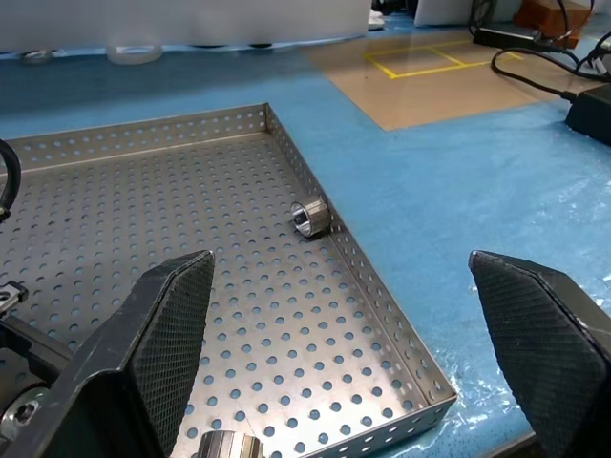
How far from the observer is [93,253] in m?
0.328

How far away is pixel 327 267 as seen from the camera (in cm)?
32.1

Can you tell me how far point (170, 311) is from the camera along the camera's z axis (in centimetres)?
7.4

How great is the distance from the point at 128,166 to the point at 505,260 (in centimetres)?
42.4

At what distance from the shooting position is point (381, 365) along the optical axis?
0.260 m

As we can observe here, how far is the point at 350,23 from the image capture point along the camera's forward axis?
74.1 cm

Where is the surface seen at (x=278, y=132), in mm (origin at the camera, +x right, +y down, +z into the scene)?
(-25, -121, 450)

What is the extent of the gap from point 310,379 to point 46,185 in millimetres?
348

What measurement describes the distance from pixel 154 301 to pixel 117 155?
0.426 meters

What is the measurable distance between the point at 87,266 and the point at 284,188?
0.653 feet

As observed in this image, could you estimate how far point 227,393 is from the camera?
24.2cm

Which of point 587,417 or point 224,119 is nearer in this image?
point 587,417

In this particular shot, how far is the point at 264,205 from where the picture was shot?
0.380 m

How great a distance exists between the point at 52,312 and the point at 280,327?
17.4 centimetres

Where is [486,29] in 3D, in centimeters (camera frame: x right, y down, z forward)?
(37.4, -40.8, 73.5)

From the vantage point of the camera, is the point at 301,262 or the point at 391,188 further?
the point at 391,188

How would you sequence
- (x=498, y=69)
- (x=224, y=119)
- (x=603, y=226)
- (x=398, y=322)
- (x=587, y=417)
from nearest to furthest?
(x=587, y=417), (x=398, y=322), (x=603, y=226), (x=224, y=119), (x=498, y=69)

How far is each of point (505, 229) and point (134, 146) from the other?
1.363ft

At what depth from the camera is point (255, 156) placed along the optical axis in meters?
0.445

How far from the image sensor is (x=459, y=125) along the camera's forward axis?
51.0cm

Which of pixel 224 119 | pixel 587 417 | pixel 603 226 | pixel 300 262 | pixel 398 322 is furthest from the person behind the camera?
pixel 224 119

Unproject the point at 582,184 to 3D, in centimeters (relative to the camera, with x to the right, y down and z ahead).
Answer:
(32.4, -5.5, 42.0)

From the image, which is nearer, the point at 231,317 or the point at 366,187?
the point at 231,317
